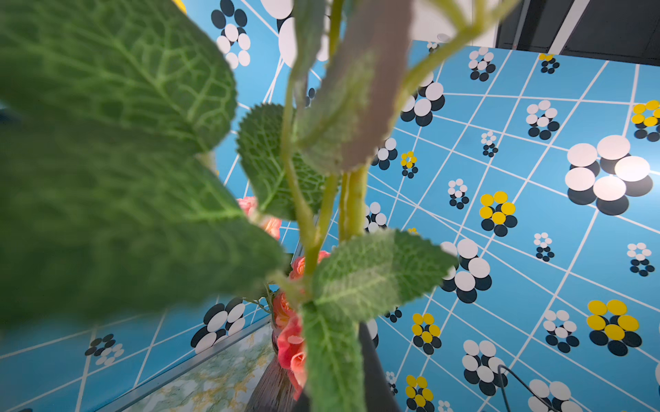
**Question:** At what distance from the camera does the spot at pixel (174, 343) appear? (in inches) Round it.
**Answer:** 22 in.

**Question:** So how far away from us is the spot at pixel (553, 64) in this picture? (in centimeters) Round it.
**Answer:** 53 cm.

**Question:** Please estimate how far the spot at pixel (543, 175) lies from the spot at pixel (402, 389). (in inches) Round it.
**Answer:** 25 in.

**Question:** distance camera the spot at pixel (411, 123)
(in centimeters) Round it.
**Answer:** 68 cm.

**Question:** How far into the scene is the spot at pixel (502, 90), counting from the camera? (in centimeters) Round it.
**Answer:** 57 cm.

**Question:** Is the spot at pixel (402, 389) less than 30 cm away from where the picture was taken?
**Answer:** No.

